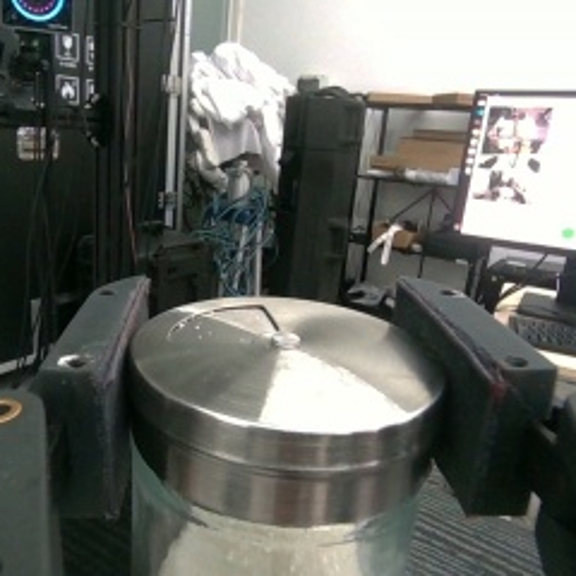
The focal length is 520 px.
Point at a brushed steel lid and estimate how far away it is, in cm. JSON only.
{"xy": [284, 390], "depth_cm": 7.4}
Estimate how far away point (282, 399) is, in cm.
7.2
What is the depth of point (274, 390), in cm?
7.4
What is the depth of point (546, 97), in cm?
115.3
